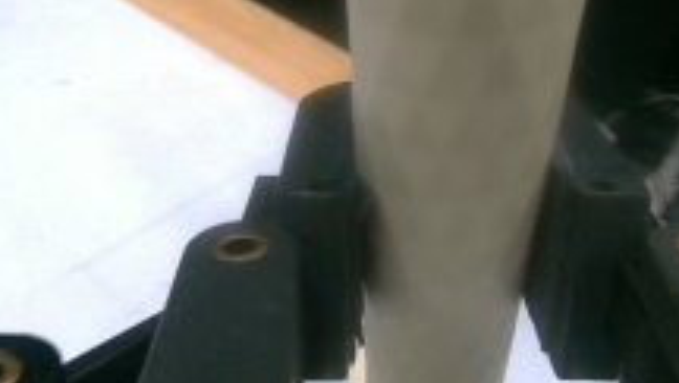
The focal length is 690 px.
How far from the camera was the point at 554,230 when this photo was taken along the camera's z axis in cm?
8.0

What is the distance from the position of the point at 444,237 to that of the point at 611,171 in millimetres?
21

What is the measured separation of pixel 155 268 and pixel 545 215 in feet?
0.71

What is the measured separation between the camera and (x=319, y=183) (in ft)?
0.26

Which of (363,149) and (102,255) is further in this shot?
(102,255)

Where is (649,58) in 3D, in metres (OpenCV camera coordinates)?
(0.730, -0.314, 1.542)

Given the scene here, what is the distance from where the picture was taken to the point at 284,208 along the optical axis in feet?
0.26

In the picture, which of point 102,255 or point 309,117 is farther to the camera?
point 102,255

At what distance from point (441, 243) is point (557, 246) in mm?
14

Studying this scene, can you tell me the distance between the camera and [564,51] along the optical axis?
2.73 inches

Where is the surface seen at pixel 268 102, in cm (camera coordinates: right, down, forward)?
(-3.8, -5.0, 37.7)

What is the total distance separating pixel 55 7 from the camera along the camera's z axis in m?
0.41

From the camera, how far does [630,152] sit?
5.215 feet

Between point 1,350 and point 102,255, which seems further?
point 102,255

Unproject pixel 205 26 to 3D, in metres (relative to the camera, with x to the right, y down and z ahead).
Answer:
(-0.089, -0.111, 0.456)

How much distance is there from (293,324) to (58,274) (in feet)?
0.74

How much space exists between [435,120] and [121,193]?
0.26 metres

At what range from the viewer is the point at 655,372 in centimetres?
7.1

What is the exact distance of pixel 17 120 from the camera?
328 mm

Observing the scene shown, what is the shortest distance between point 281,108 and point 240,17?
0.441 ft

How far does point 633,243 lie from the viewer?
7.6 cm

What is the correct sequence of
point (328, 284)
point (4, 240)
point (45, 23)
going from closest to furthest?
point (328, 284)
point (4, 240)
point (45, 23)

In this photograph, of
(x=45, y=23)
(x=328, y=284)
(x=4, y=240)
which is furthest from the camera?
(x=45, y=23)
